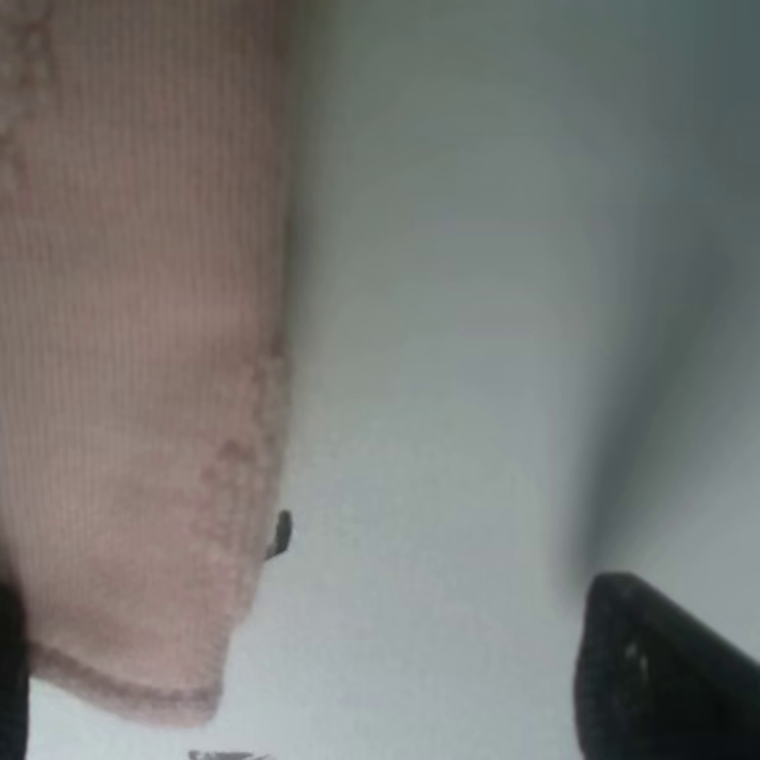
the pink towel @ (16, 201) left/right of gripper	left
